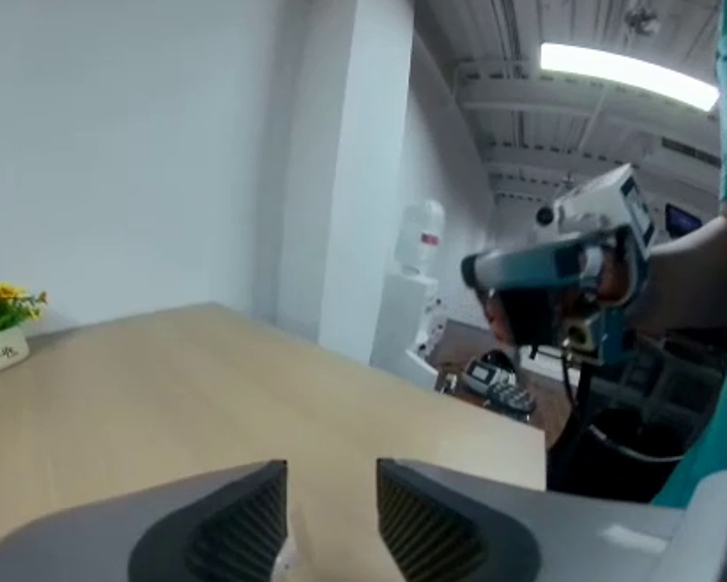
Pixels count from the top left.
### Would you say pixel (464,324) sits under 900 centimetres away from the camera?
yes

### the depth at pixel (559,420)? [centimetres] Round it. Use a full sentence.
Pixel (559,420) sits 211 centimetres from the camera.

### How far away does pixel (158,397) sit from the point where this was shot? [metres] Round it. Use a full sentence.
The camera is separated from pixel (158,397) by 0.32 metres.

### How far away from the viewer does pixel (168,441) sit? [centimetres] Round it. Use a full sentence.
Pixel (168,441) is at a depth of 25 centimetres.

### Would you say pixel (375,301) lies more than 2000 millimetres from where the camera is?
no

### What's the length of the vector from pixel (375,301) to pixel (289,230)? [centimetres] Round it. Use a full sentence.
The actual distance between pixel (375,301) and pixel (289,230) is close to 62 centimetres.

